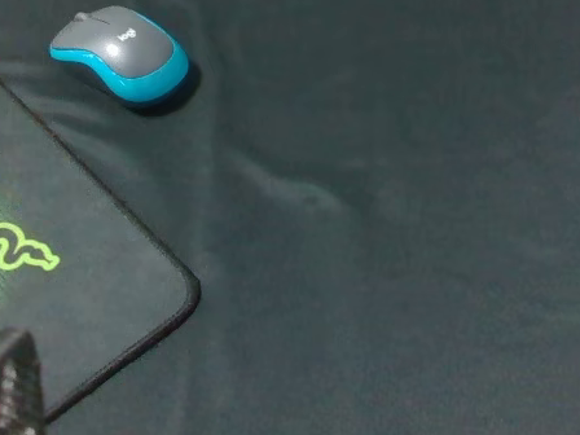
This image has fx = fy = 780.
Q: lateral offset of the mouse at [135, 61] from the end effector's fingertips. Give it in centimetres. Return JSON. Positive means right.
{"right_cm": -10.6}
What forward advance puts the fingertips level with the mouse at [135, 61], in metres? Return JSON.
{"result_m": 0.358}
